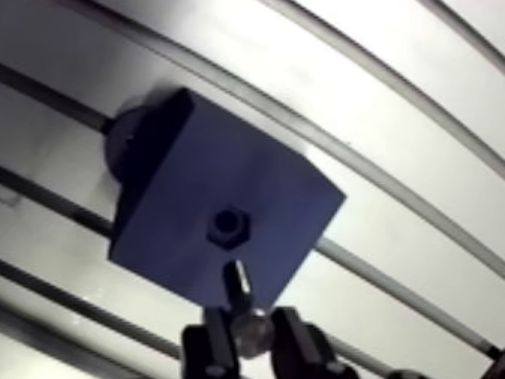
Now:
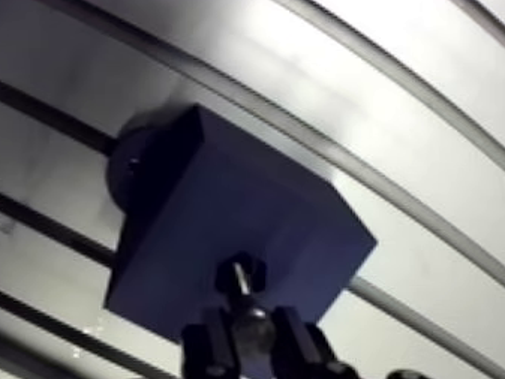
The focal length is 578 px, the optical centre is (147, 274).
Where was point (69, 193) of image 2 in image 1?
[71, 169]
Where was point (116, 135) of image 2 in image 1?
[113, 115]
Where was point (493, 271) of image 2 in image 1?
[458, 239]
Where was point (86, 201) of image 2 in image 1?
[86, 175]
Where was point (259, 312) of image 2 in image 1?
moved
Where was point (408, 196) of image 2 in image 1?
[376, 170]
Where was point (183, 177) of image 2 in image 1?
[178, 142]
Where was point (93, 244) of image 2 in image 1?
[93, 217]
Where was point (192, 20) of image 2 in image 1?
[181, 14]
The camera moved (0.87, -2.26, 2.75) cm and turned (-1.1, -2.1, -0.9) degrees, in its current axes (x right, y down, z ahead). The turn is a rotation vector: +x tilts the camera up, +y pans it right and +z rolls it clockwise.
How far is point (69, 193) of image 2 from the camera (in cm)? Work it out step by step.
Match in image 1: (71, 169)
Lens distortion: small
Corrected for the turn = (71, 169) rotated by (1.1, 2.1, 0.9) degrees = (94, 157)
Shift in y = 157 − 193 = -36 px
Pixels from centre = 157 − 274 = -117 px
Depth = (focal length × move down − pixels from centre × move ahead) ÷ shift = (578 × (-2.26) − (-117) × 2.75) ÷ (-36) = (-1306.28 − (-321.75)) ÷ (-36) = -984.53 ÷ (-36) = 27.3 cm
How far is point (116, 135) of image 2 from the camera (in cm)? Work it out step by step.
Match in image 1: (113, 115)
Lens distortion: small
Corrected for the turn = (113, 115) rotated by (1.1, 2.1, 0.9) degrees = (137, 103)
Shift in y = 103 − 135 = -32 px
Pixels from centre = 103 − 274 = -171 px
Depth = (focal length × move down − pixels from centre × move ahead) ÷ shift = (578 × (-2.26) − (-171) × 2.75) ÷ (-32) = (-1306.28 − (-470.25)) ÷ (-32) = -836.03 ÷ (-32) = 26.1 cm
